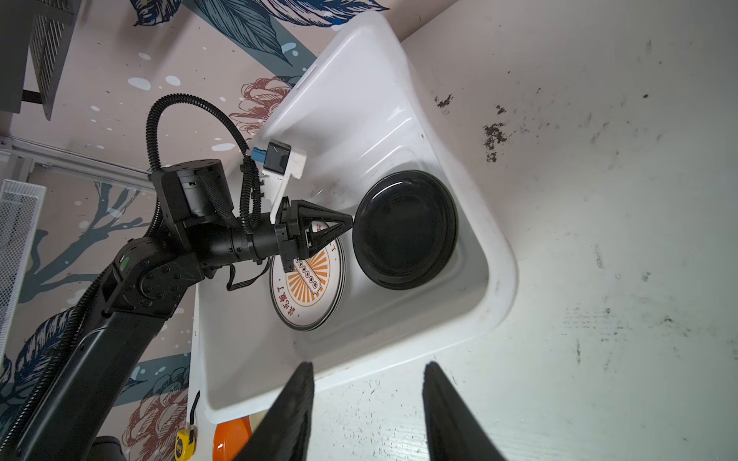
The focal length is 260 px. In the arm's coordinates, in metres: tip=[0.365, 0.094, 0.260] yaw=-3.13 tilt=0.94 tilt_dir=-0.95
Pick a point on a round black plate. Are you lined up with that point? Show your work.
Round black plate: at (406, 221)
Where the gripper would land, going straight down: (457, 341)
Gap right in the picture ≈ -0.101 m
Gap up in the picture ≈ 0.120 m
Picture right, in the arm's axes = (cos(yaw), sin(yaw)) = (cos(-3.13), sin(-3.13)) = (-1.000, -0.012)
Picture up, in the arm's axes = (-sin(yaw), cos(yaw)) = (0.012, -1.000)
Move = gap right × picture right + gap up × picture up = -0.101 × (-1.000, -0.012) + 0.120 × (0.012, -1.000) = (0.102, -0.119) m
Target = tip + move = (0.365, 0.094) + (0.102, -0.119) = (0.467, -0.025) m
Distance to move = √(0.102² + (-0.119)²) = 0.157 m
Lined up (within 0.02 m)? 0.157 ≥ 0.02, so no
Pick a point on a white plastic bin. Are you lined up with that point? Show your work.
White plastic bin: at (359, 114)
Where the gripper would land, going straight down: (457, 341)
Gap right in the picture ≈ -0.135 m
Gap up in the picture ≈ 0.261 m
Picture right, in the arm's axes = (cos(yaw), sin(yaw)) = (cos(-3.13), sin(-3.13)) = (-1.000, -0.012)
Picture up, in the arm's axes = (-sin(yaw), cos(yaw)) = (0.012, -1.000)
Move = gap right × picture right + gap up × picture up = -0.135 × (-1.000, -0.012) + 0.261 × (0.012, -1.000) = (0.138, -0.259) m
Target = tip + move = (0.365, 0.094) + (0.138, -0.259) = (0.503, -0.165) m
Distance to move = √(0.138² + (-0.259)²) = 0.293 m
Lined up (within 0.02 m)? 0.293 ≥ 0.02, so no
